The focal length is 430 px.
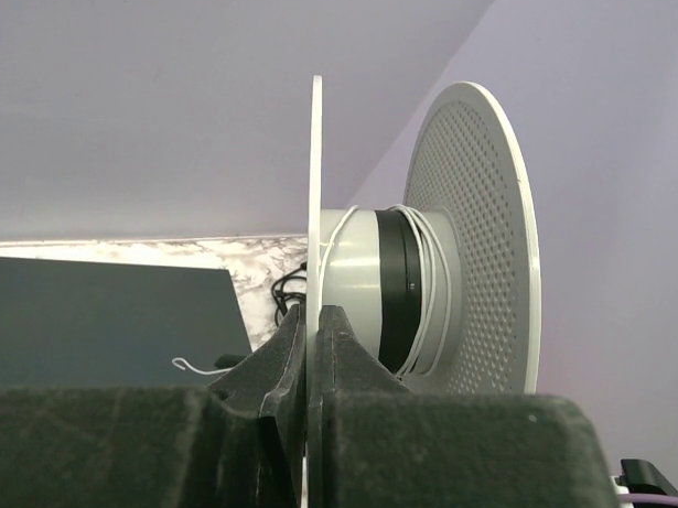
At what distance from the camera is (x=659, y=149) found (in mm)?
608

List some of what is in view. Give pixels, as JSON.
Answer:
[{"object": "thin white wire", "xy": [432, 290]}]

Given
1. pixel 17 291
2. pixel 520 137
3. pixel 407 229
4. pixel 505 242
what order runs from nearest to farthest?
pixel 505 242, pixel 407 229, pixel 17 291, pixel 520 137

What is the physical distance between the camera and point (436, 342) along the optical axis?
0.577 ft

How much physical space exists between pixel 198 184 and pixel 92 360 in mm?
355

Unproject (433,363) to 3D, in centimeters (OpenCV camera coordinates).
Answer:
(4.0, 4.6, 18.1)

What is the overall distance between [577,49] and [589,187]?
0.718ft

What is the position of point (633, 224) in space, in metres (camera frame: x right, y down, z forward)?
(0.440, -0.044, 0.641)

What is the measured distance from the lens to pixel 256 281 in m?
0.89

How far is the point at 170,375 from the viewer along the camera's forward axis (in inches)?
24.10

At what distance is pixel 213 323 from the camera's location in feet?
2.33

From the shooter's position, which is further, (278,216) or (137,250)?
(278,216)

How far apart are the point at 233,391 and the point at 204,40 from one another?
62.0cm

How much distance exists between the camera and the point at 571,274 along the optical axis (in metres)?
0.72

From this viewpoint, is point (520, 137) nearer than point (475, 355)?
No

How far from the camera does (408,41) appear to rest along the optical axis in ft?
2.53

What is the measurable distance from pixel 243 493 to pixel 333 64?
2.497 ft

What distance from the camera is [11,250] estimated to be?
0.66 metres
